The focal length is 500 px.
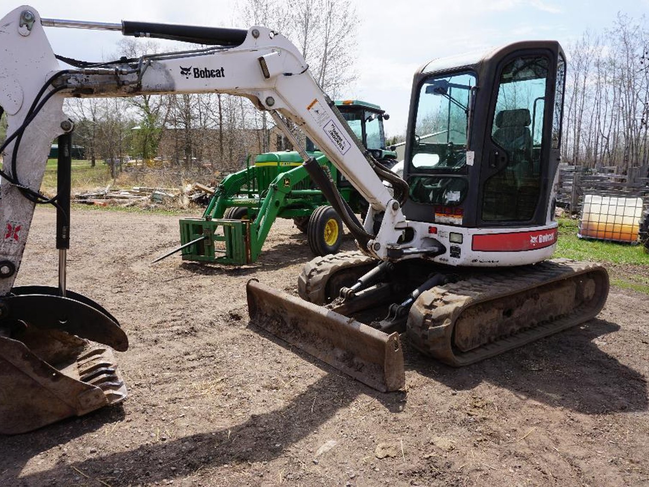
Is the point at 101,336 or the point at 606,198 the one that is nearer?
the point at 101,336

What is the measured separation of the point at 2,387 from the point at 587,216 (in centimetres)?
1105

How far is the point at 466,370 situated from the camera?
424 centimetres

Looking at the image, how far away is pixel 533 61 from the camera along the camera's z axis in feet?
15.2

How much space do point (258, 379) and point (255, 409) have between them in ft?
1.56

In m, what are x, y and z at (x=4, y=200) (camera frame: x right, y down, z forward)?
(-1.95, -0.26, 2.99)

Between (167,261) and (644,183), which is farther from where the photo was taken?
(644,183)

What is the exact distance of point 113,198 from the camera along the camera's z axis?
18223 mm

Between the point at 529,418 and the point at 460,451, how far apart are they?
29.0 inches

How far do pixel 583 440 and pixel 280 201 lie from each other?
5922mm

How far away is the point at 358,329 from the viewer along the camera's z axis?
13.0 ft

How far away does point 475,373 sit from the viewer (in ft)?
13.8

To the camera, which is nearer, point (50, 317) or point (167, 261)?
point (50, 317)

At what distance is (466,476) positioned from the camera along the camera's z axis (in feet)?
9.46

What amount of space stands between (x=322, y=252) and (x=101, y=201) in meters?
12.4

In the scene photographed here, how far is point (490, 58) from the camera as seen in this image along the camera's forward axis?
4.41m

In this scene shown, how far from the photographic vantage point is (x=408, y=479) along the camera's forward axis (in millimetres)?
2851

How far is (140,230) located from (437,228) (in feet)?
29.5

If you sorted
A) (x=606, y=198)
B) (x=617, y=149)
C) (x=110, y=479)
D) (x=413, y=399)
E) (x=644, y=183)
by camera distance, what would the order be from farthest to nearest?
(x=617, y=149) > (x=644, y=183) > (x=606, y=198) > (x=413, y=399) > (x=110, y=479)

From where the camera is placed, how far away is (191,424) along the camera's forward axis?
3.34 meters

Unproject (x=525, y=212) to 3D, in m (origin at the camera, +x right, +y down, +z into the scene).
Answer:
(1.95, -0.30, 4.93)

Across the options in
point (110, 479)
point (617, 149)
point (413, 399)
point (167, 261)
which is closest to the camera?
point (110, 479)

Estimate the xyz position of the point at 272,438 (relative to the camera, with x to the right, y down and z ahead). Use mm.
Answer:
(-337, 1252, 3210)
